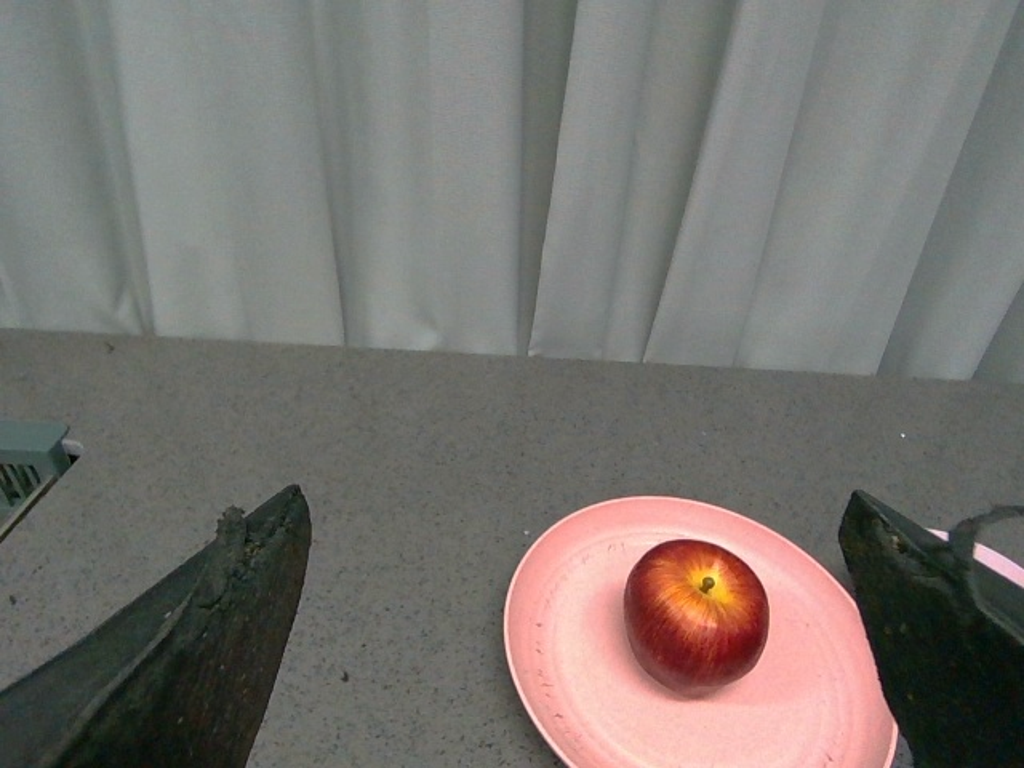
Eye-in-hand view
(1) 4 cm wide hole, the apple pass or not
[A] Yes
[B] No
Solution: [B]
